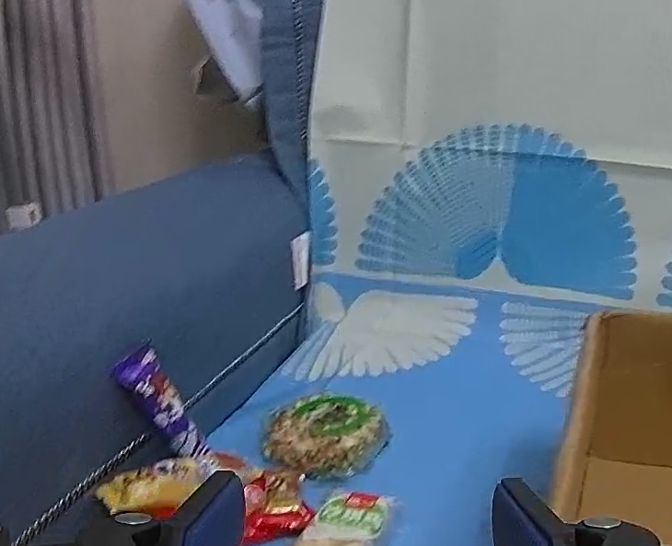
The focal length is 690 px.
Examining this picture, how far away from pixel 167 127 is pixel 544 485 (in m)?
0.84

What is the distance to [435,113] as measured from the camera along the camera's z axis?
0.68 m

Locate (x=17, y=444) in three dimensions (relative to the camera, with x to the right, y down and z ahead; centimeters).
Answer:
(-18.3, 9.5, 35.7)

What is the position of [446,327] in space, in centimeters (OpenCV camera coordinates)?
(10.9, 5.3, 67.1)

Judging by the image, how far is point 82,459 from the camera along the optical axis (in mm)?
407

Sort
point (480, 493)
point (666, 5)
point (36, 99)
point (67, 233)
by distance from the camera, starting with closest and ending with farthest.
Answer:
point (480, 493) < point (67, 233) < point (666, 5) < point (36, 99)

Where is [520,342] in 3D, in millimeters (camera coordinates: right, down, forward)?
(175, 64, 636)

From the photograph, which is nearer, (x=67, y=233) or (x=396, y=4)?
(x=67, y=233)

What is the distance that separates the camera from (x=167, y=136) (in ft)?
3.49

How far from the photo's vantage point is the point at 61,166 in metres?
1.02

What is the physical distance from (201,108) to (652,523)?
87.8cm

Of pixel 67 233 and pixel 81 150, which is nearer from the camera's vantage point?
pixel 67 233

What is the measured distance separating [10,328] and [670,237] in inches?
22.32

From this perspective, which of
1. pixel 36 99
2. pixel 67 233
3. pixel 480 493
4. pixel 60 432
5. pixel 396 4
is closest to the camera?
pixel 60 432

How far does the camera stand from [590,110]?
62.6cm

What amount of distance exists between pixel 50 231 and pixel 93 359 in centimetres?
14.1

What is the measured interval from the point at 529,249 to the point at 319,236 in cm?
21.5

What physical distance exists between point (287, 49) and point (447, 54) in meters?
0.18

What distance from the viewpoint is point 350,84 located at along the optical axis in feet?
2.31

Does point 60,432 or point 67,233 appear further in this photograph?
point 67,233

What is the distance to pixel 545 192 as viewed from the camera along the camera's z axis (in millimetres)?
649

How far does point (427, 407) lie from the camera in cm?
55.6

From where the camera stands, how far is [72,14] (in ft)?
3.32
